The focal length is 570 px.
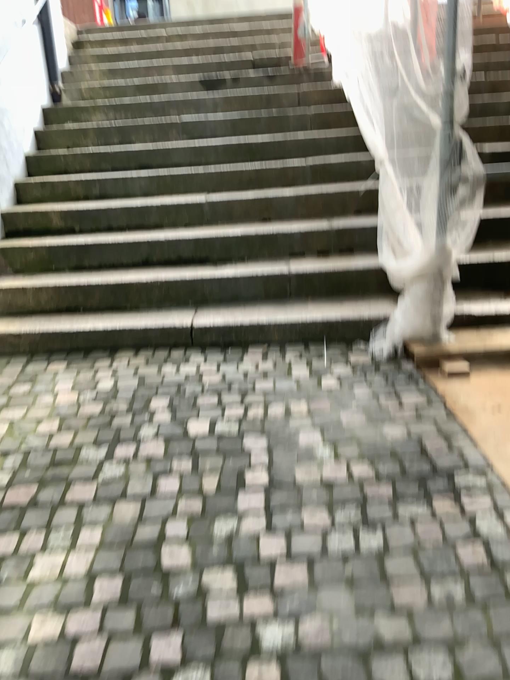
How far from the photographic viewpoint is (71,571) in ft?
5.49

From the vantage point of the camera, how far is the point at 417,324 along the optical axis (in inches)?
105

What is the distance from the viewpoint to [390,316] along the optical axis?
2.79m

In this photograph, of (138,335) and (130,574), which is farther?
(138,335)

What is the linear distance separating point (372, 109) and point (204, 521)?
2.89 metres

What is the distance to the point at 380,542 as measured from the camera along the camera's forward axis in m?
1.70

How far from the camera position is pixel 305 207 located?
12.0ft

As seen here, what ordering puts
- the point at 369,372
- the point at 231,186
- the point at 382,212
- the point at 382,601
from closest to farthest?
the point at 382,601
the point at 369,372
the point at 382,212
the point at 231,186

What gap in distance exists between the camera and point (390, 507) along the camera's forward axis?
1.82 meters

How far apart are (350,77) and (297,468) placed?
3.13 meters

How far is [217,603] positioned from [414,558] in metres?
0.58

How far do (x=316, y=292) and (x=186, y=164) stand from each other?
1643 mm

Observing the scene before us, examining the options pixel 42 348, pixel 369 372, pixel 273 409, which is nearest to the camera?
pixel 273 409

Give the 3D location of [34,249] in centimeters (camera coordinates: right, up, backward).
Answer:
(-132, 54, -338)

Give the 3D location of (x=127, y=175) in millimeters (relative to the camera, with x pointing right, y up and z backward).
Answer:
(-917, 1184, -4058)

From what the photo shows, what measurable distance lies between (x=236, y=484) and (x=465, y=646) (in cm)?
85

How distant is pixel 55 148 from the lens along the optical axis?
4.26m

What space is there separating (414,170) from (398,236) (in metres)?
0.47

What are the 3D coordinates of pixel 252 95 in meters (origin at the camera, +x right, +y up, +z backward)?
(-0.02, 2.08, -4.79)

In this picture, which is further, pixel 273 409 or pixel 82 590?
pixel 273 409

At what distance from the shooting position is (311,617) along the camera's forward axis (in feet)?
4.91

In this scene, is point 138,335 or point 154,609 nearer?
point 154,609

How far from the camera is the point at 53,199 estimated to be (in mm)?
3859
